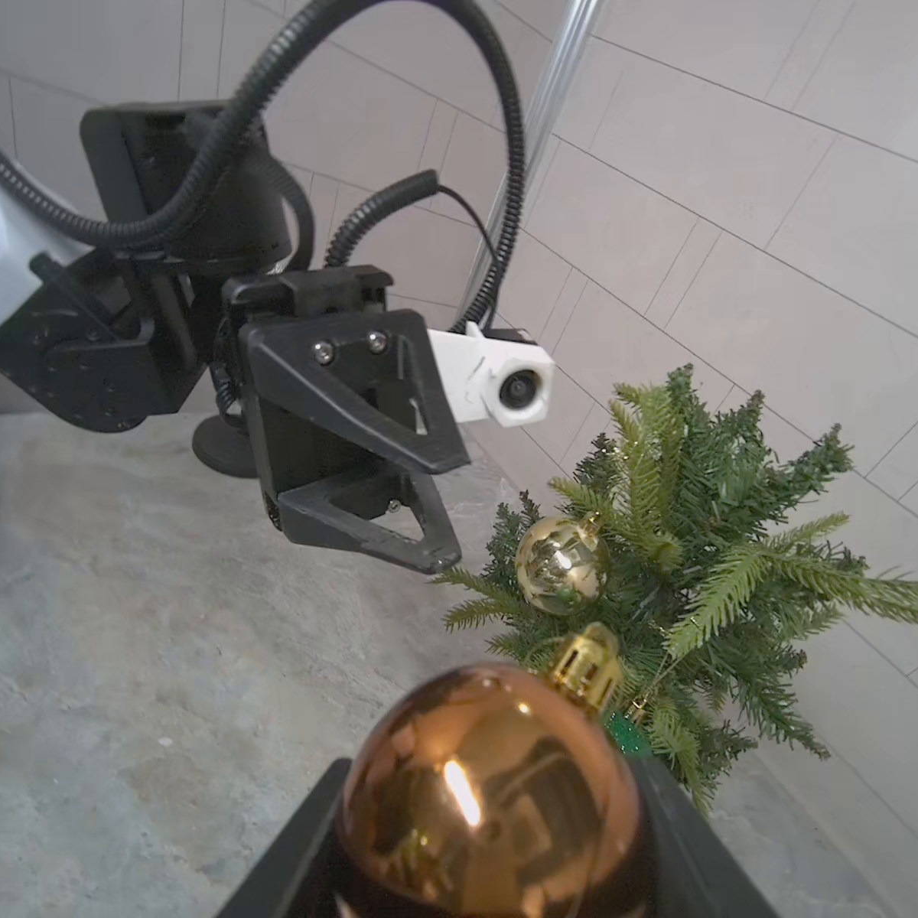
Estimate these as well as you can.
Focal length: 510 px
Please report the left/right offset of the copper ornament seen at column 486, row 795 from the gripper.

Left 1 mm.

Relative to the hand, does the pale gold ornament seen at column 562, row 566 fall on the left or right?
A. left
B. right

B.

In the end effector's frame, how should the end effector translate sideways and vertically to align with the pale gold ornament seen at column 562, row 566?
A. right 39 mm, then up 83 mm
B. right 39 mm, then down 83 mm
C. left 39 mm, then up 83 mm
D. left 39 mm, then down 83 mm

B.

